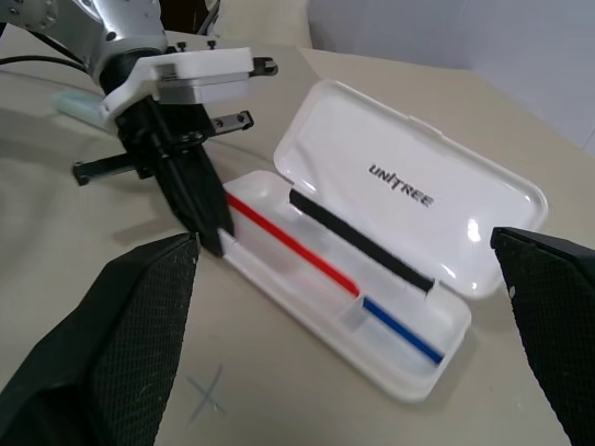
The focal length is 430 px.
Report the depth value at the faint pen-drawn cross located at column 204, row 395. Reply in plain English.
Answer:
Along the camera's viewing axis, the faint pen-drawn cross located at column 204, row 395 is 22.6 centimetres out.
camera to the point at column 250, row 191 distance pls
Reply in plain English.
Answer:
Relative to the camera, the point at column 250, row 191 sits at a depth of 35.6 centimetres.
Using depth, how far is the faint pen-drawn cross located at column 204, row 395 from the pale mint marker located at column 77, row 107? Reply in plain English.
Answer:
The faint pen-drawn cross located at column 204, row 395 and the pale mint marker located at column 77, row 107 are 27.4 centimetres apart.
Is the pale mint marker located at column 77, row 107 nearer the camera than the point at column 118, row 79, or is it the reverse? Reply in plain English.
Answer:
Of the pale mint marker located at column 77, row 107 and the point at column 118, row 79, the shallower in depth is the point at column 118, row 79.
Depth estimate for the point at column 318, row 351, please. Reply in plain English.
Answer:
The point at column 318, row 351 sits 25.8 centimetres from the camera.
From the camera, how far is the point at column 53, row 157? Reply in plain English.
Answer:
The range from the camera to the point at column 53, row 157 is 32.3 centimetres.
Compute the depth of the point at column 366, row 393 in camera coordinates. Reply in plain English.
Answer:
The point at column 366, row 393 lies at roughly 24.5 centimetres from the camera.
